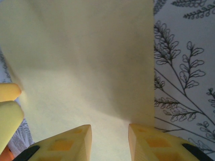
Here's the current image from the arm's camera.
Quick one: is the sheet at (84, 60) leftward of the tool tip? yes
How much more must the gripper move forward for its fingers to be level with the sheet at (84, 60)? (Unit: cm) 2.5
